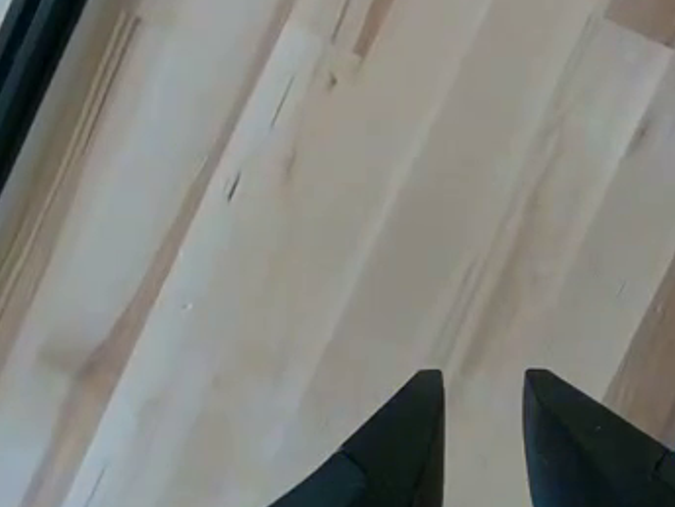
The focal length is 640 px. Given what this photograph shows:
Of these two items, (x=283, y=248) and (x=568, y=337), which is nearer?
(x=568, y=337)

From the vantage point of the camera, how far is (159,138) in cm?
34.5

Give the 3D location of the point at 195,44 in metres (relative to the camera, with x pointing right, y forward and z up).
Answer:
(-0.070, 0.343, 0.106)

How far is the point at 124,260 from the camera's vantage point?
34.6 cm

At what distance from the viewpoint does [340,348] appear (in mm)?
324

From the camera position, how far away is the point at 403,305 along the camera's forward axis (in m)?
0.32

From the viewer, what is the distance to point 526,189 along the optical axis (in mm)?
309

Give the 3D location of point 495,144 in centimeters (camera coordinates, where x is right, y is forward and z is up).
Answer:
(7.9, 31.2, 5.4)

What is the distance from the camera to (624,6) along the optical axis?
30.3 centimetres

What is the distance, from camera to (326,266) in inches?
12.85

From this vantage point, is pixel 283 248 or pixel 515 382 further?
pixel 283 248

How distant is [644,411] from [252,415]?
199 mm

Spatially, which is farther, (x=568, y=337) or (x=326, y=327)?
(x=326, y=327)

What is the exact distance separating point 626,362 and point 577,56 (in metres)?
0.15

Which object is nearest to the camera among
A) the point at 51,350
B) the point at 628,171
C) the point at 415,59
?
the point at 628,171

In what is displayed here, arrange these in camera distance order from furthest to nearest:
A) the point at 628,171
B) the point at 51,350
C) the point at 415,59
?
the point at 51,350, the point at 415,59, the point at 628,171

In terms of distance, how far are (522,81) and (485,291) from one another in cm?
10.6

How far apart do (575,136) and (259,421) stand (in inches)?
8.47

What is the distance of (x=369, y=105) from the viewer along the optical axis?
0.33 m

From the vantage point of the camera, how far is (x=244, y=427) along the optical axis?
13.09 inches

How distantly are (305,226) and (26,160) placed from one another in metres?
0.15

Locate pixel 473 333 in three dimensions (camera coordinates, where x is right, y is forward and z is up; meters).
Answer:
(0.069, 0.311, -0.040)

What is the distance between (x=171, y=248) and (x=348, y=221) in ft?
0.30
